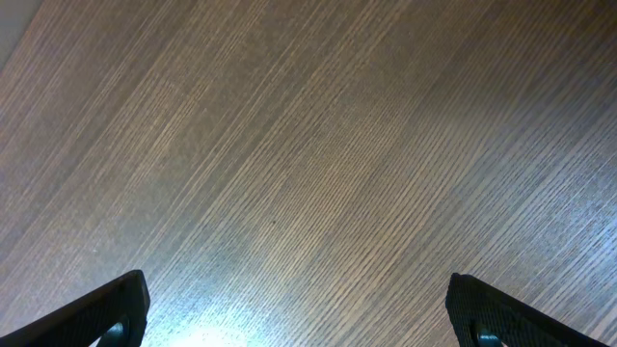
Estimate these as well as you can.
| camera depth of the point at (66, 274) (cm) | 27.3 |
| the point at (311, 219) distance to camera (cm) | 23.6 |
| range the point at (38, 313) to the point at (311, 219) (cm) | 26.3 |
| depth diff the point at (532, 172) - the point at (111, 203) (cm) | -5.8 |
